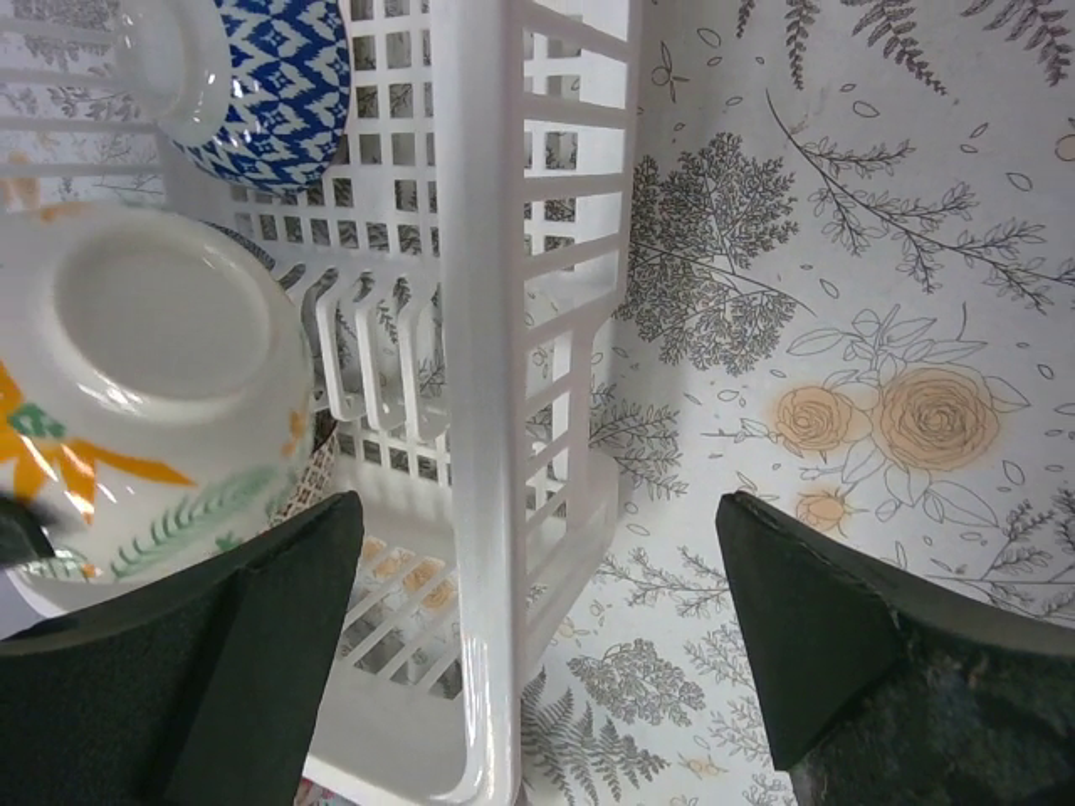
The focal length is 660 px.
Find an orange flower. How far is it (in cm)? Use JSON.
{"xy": [36, 440], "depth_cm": 15.6}
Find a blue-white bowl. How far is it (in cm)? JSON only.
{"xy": [244, 79], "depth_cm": 26.6}
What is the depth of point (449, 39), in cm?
11.5
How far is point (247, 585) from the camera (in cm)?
9.4
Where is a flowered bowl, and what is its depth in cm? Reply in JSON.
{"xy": [158, 370], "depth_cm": 16.9}
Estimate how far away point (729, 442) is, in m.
0.276
